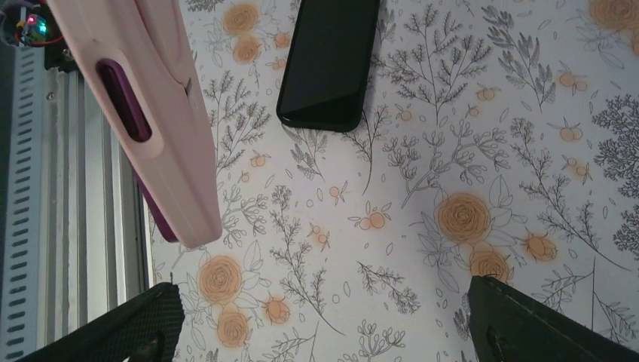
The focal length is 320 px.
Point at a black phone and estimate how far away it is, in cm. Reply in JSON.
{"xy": [320, 102], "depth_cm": 28.4}
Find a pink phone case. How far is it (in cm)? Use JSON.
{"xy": [125, 34], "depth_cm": 6.7}
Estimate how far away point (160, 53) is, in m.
0.084
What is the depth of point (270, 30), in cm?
32.6
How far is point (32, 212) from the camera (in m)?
0.318
